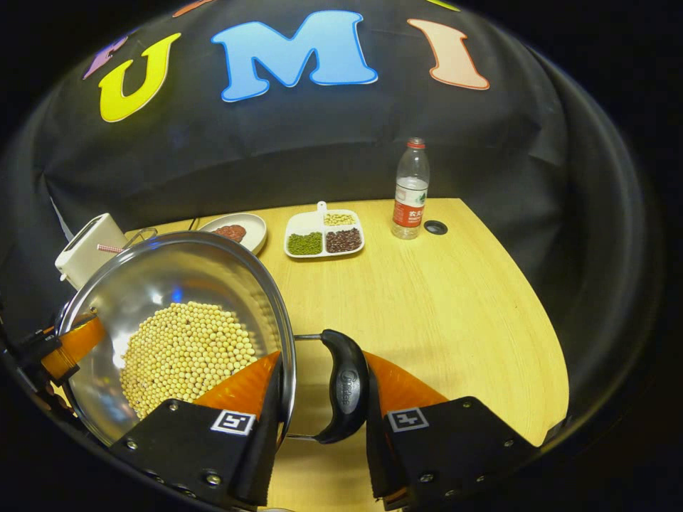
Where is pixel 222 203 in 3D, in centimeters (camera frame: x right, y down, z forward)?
(-32.6, -17.0, 55.8)

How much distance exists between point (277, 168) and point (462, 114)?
491 millimetres

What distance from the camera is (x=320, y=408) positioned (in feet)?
0.702

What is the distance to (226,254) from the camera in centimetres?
16.8

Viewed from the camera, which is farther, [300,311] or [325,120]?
[325,120]

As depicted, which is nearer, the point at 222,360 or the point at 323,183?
the point at 222,360

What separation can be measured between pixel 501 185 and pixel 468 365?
572 millimetres

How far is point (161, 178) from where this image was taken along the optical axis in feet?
1.525

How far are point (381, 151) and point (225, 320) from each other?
505 mm

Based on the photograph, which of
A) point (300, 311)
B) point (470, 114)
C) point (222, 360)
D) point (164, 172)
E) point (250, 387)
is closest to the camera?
point (250, 387)

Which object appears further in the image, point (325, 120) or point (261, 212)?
point (261, 212)

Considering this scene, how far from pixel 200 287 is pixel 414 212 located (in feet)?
1.231

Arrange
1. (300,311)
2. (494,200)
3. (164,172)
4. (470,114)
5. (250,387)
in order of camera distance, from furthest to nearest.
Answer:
(494,200) → (164,172) → (470,114) → (300,311) → (250,387)

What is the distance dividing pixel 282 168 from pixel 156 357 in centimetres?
50.6

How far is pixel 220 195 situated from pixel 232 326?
1.627 ft

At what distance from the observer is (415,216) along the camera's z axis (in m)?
0.418

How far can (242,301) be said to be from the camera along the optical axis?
184 millimetres

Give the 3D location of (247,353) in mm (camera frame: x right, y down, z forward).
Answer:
(-79, 95, 168)

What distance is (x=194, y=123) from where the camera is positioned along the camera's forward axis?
0.378 m

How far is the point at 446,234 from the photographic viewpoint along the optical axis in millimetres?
466

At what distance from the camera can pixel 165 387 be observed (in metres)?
0.130

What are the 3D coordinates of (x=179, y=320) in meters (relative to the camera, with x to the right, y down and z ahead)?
(-0.166, 0.076, 0.185)

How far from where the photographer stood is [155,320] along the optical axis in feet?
0.599
